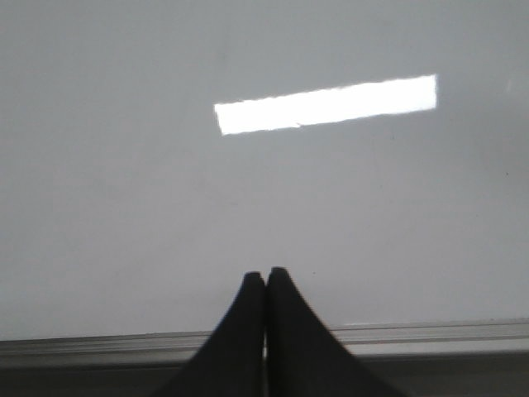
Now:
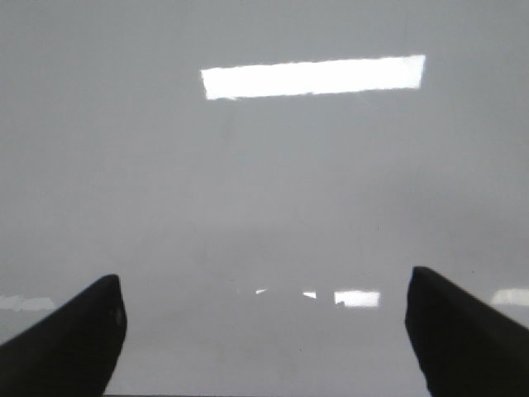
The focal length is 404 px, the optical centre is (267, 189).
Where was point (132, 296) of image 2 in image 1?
[127, 229]
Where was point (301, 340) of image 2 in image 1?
[316, 264]
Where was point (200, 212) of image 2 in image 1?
[198, 137]
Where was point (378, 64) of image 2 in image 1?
out of view
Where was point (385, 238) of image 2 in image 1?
[403, 147]
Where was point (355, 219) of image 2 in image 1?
[368, 129]
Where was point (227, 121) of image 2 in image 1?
[223, 42]
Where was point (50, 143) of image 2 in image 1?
[42, 81]
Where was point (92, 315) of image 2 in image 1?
on the gripper
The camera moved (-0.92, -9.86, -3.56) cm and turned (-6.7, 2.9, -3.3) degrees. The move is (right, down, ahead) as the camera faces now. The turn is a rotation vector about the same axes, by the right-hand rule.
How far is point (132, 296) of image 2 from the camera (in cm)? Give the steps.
Same point in image 1: (127, 229)
Lens distortion: small
Corrected for the turn = (127, 229) rotated by (6.7, -2.9, 3.3) degrees = (103, 173)
Disparity in y = 173 − 296 = -123 px
Pixels from centre = 173 − 189 = -16 px
Depth = (focal length × move down − pixels from centre × move ahead) ÷ disparity = (404 × (-9.86) − (-16) × (-3.56)) ÷ (-123) = (-3983.44 − 56.96) ÷ (-123) = -4040.4 ÷ (-123) = 32.8 cm
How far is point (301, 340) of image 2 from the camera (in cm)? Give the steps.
Same point in image 1: (316, 264)
Lens distortion: small
Corrected for the turn = (316, 264) rotated by (6.7, -2.9, 3.3) degrees = (292, 218)
Disparity in y = 218 − 340 = -122 px
Pixels from centre = 218 − 189 = 29 px
Depth = (focal length × move down − pixels from centre × move ahead) ÷ disparity = (404 × (-9.86) − 29 × (-3.56)) ÷ (-122) = (-3983.44 − (-103.24)) ÷ (-122) = -3880.2 ÷ (-122) = 31.8 cm
